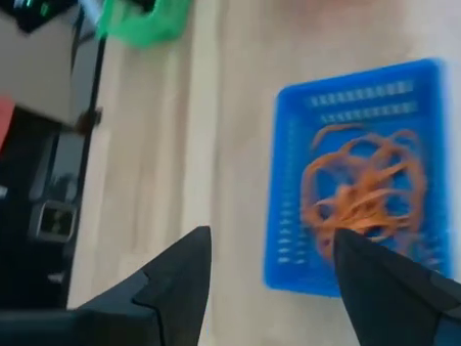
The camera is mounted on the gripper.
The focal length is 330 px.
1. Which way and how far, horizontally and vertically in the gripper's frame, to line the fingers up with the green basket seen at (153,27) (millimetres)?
left: 122 millimetres and up: 99 millimetres
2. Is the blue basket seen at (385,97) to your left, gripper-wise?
nope
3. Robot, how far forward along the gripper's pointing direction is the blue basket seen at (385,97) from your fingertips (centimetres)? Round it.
15 centimetres
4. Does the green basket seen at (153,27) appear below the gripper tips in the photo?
nope
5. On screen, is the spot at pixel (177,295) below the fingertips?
yep
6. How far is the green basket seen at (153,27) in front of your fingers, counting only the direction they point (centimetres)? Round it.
36 centimetres
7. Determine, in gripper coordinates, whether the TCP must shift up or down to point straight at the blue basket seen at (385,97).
up
